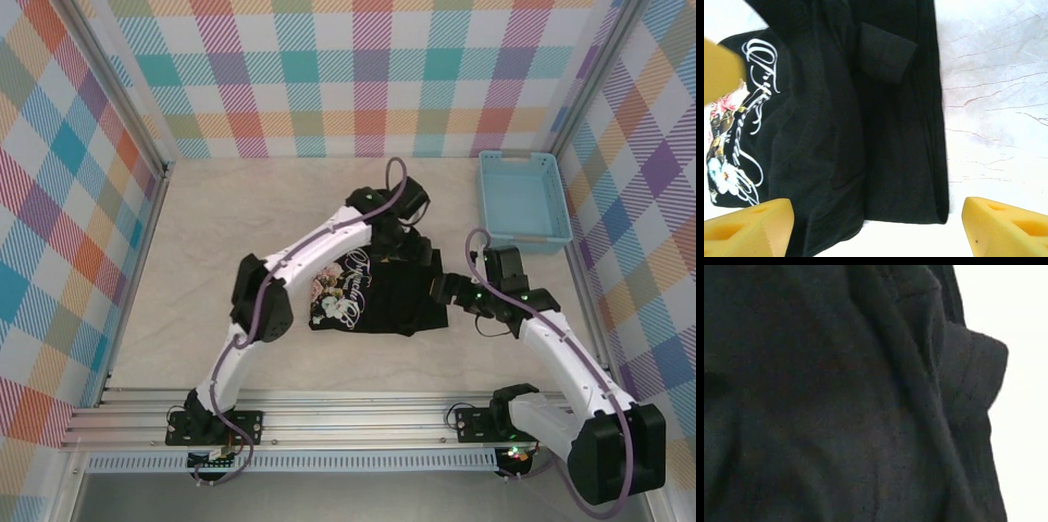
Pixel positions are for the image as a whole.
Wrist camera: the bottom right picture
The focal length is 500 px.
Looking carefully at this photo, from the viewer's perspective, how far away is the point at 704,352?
14.9cm

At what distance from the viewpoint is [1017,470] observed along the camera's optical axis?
0.244m

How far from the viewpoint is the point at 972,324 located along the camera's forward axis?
227 mm

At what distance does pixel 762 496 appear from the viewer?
0.161 metres

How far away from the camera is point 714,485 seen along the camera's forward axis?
162mm

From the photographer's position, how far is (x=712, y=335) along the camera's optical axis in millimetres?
148

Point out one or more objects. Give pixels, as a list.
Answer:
- small bunched knot (972,371)

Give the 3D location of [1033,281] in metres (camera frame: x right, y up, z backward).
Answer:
(0.070, 0.050, -0.235)

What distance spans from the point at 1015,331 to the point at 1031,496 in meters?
0.081

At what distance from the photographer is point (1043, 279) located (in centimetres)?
23.7

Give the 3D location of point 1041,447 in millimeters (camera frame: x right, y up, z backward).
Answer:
(80, -27, -248)

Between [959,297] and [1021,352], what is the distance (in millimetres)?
43

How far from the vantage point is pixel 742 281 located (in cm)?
14.6
